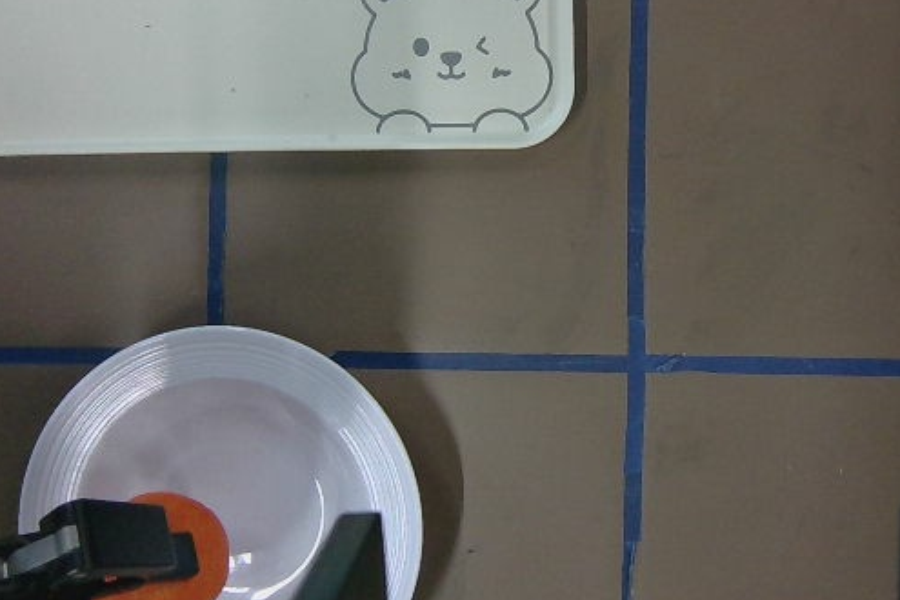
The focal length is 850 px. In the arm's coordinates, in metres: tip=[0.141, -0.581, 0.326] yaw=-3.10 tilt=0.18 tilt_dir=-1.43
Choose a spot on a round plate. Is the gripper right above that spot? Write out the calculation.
Round plate: at (237, 420)
Spot straight below the gripper: (610, 361)
Gap right in the image: about -0.213 m
Gap up in the image: about -0.027 m
Image right, in the arm's axes = (cos(yaw), sin(yaw)) = (cos(-3.10), sin(-3.10)) = (-0.999, -0.042)
Image up, in the arm's axes = (-sin(yaw), cos(yaw)) = (0.042, -0.999)
Move = gap right * image right + gap up * image up = -0.213 * (-0.999, -0.042) + (-0.027) * (0.042, -0.999) = (0.212, 0.036) m
Goal = tip + move = (0.141, -0.581) + (0.212, 0.036) = (0.353, -0.545) m
Distance to move = sqrt(0.212^2 + 0.036^2) = 0.215 m
Lined up (within 0.02 m)? 0.215 >= 0.02, so no
